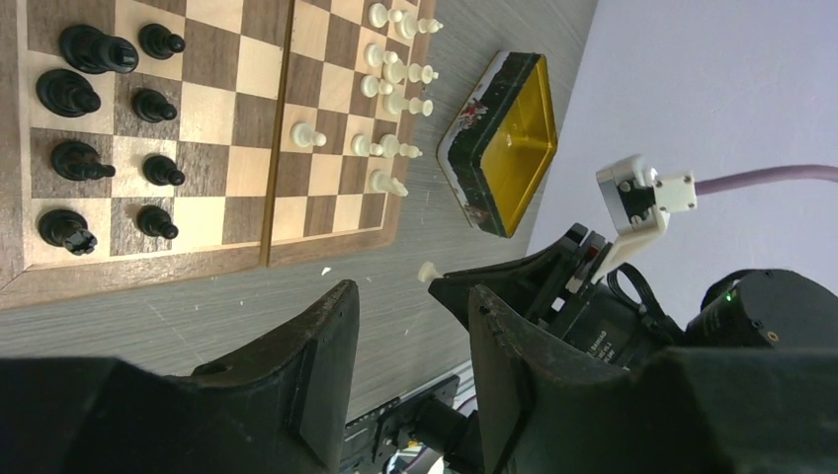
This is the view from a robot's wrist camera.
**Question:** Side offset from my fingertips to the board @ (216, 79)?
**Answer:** 10.8 centimetres left

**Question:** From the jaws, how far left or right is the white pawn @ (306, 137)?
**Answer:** 7.1 centimetres left

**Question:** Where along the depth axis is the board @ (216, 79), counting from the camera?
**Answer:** roughly 23.1 centimetres

